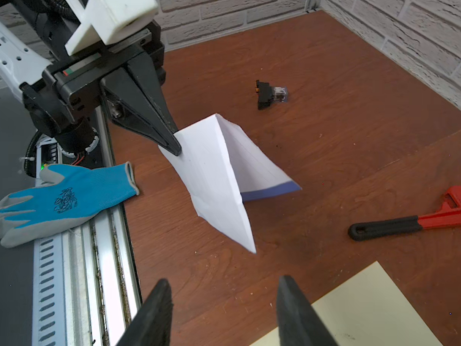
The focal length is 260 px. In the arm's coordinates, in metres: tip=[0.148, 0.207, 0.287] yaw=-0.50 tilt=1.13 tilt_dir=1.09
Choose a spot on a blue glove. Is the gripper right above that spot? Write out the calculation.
Blue glove: at (40, 211)
Where the gripper would land: (226, 339)
Offset right in the image ≈ -0.292 m
Offset up in the image ≈ 0.154 m
Image right, in the arm's axes = (cos(yaw), sin(yaw)) = (cos(-0.50), sin(-0.50)) = (0.878, -0.479)
Image up, in the arm's axes = (-sin(yaw), cos(yaw)) = (0.479, 0.878)
Move = offset right · image right + offset up · image up = -0.292 · (0.878, -0.479) + 0.154 · (0.479, 0.878) = (-0.183, 0.275) m
New position = tip + move = (0.148, 0.207) + (-0.183, 0.275) = (-0.035, 0.482) m
Length of the move = √((-0.183)² + 0.275²) = 0.330 m
Lined up (within 0.02 m)? 0.330 ≥ 0.02, so no
